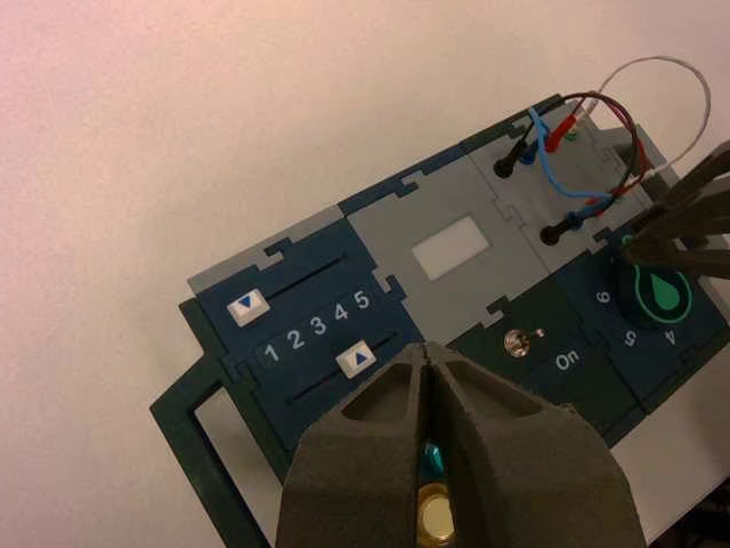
Operator: How much distance separates the camera from the point at (241, 162)?
A) 15.8 inches
B) 27.9 inches
Robot: A
Operator: What's the camera's distance to the point at (550, 500)?
A) 2.7 inches
B) 1.8 inches
Robot: A
Operator: For my depth test, please say which of the point at (131, 249) and the point at (614, 513) is the farther object.
A) the point at (131, 249)
B) the point at (614, 513)
Robot: A
Operator: Which has the larger distance to the camera, the point at (510, 526) or the point at (459, 426)?
A) the point at (459, 426)
B) the point at (510, 526)
Robot: A
Operator: the point at (486, 219) further than 30 inches from cam
A) No
B) Yes
Robot: A
Operator: How long would a straight line from the point at (550, 500) to the point at (241, 162) be?
A) 1.5 inches
B) 3.2 inches
C) 6.9 inches
D) 14.8 inches
Robot: D
